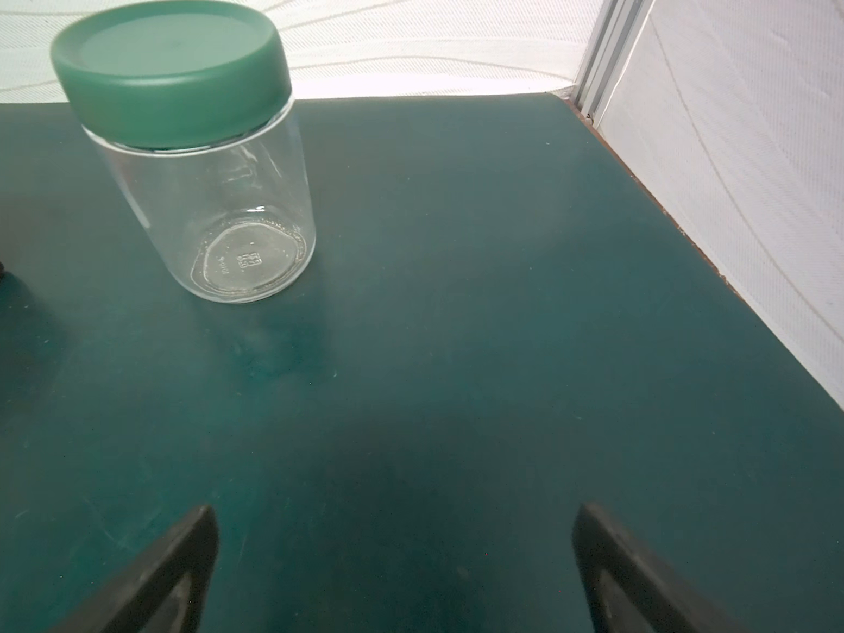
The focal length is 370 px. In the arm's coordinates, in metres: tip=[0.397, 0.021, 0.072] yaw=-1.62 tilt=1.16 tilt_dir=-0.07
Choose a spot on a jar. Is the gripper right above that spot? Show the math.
Jar: pixel (170, 71)
Spot straight below the gripper: (383, 559)
Gap right in the image ~ -0.078 m
Gap up in the image ~ 0.120 m
Image right, in the arm's axes = (cos(yaw), sin(yaw)) = (cos(-1.62), sin(-1.62)) = (-0.049, -0.999)
Image up, in the arm's axes = (-sin(yaw), cos(yaw)) = (0.999, -0.049)
Move = gap right * image right + gap up * image up = -0.078 * (-0.049, -0.999) + 0.120 * (0.999, -0.049) = (0.124, 0.072) m
New position = tip + move = (0.397, 0.021) + (0.124, 0.072) = (0.521, 0.093) m
Distance to move = sqrt(0.124**2 + 0.072**2) = 0.143 m
Lined up (within 0.02 m)? 0.143 >= 0.02, so no
